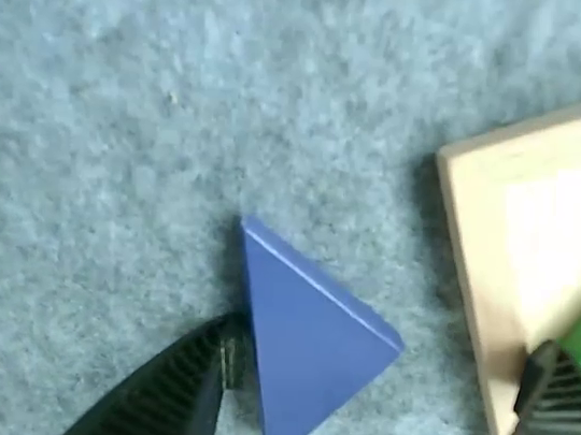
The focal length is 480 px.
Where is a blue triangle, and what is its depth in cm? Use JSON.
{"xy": [306, 336], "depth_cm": 10.6}
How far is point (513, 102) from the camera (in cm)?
9.5
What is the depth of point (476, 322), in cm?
10.7
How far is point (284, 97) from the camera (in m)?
0.095
